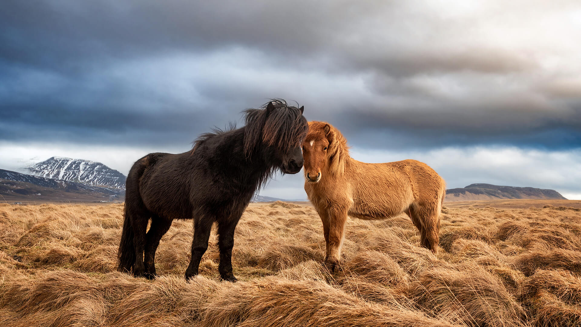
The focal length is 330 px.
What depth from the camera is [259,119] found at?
421 cm

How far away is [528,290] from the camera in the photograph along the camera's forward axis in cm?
372

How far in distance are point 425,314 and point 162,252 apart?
5452 millimetres

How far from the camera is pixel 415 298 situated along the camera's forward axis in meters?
3.46

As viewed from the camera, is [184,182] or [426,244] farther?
[426,244]

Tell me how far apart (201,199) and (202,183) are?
0.22 m

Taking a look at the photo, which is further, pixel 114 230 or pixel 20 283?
pixel 114 230

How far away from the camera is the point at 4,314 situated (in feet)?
13.5

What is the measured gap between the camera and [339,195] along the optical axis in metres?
5.22

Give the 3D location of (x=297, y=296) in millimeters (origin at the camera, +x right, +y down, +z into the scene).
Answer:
(63, 1228, 3027)

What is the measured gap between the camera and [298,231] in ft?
33.3

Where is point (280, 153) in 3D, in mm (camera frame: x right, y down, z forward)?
(-123, -119, 4098)

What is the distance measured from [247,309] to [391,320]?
4.42ft

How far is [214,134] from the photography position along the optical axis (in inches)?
199

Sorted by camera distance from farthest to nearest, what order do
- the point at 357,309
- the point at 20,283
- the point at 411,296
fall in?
the point at 20,283, the point at 411,296, the point at 357,309

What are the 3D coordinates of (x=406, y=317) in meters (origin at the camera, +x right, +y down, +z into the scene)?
(0.93, 1.22, 2.61)

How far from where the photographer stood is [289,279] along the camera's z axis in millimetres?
3857

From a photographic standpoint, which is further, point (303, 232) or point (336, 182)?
point (303, 232)

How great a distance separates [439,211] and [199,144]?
4491 millimetres

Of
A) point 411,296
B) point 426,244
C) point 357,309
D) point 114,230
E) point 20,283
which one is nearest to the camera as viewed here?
point 357,309

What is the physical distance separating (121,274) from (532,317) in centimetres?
512

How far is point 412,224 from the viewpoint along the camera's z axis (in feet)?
35.2

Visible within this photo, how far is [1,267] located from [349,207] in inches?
245
